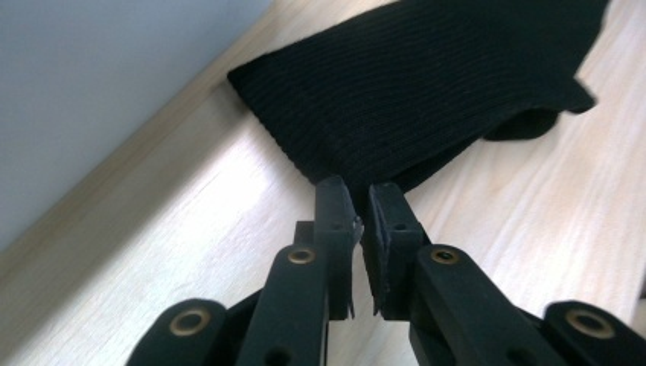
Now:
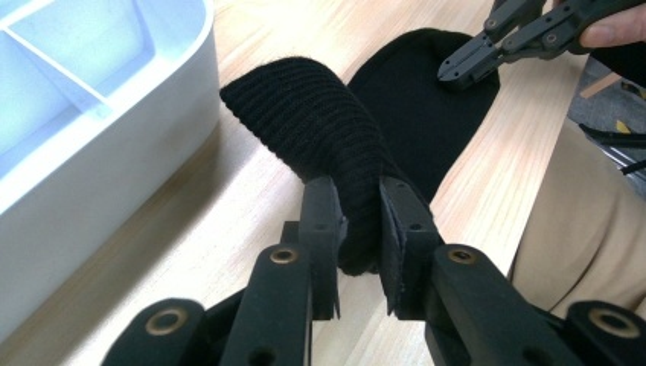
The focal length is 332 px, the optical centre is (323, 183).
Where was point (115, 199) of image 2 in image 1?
[141, 57]
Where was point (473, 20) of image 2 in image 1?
out of view
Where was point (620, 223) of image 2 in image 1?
out of view
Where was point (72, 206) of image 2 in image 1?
[75, 30]
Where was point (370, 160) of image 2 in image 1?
moved
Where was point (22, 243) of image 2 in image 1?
out of view
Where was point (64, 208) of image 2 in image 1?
[62, 24]
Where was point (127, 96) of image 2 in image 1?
out of view
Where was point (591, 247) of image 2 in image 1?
out of view
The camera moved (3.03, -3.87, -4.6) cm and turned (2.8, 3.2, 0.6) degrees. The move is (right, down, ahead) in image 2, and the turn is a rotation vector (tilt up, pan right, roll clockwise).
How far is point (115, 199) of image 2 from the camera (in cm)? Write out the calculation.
In image 1: (141, 57)
Lens distortion: small
Corrected for the turn = (141, 57) rotated by (-2.8, -3.2, -0.6) degrees = (118, 73)
Shift in y = 73 - 199 = -126 px
Pixels from centre = 73 - 183 = -110 px
Depth = (focal length · move down - pixels from centre · move ahead) / shift = (332 · (-3.87) - (-110) · (-4.6)) / (-126) = (-1284.84 - 506) / (-126) = -1790.84 / (-126) = 14.2 cm
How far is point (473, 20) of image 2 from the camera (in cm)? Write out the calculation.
In image 1: out of view, so can't triangulate
Depth ≈ 28.9 cm
